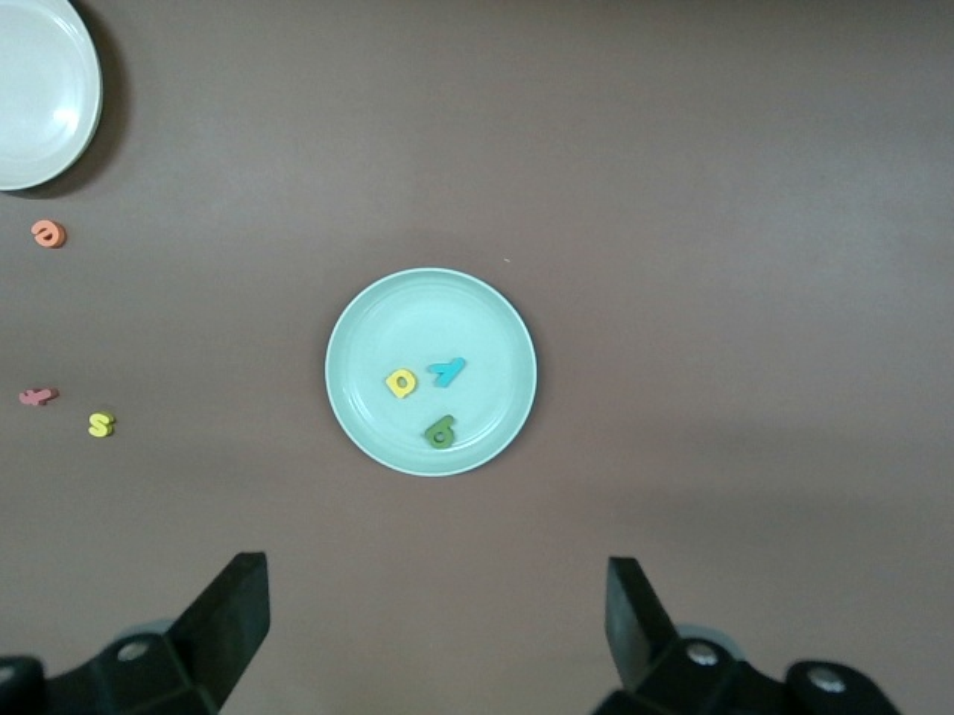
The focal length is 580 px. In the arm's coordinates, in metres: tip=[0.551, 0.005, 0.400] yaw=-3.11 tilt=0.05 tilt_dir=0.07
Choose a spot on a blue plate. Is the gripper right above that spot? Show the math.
Blue plate: at (422, 319)
Going straight down, the gripper lands at: (486, 373)
Offset right in the image ~ -0.060 m
Offset up in the image ~ 0.053 m
Image right, in the arm's axes = (cos(yaw), sin(yaw)) = (cos(-3.11), sin(-3.11)) = (-1.000, -0.032)
Image up, in the arm's axes = (-sin(yaw), cos(yaw)) = (0.032, -1.000)
Move = offset right * image right + offset up * image up = -0.060 * (-1.000, -0.032) + 0.053 * (0.032, -1.000) = (0.062, -0.051) m
Target = tip + move = (0.551, 0.005) + (0.062, -0.051) = (0.613, -0.046) m
Length of the move = sqrt(0.062**2 + (-0.051)**2) = 0.080 m
Lined up (within 0.02 m)? 0.080 >= 0.02, so no
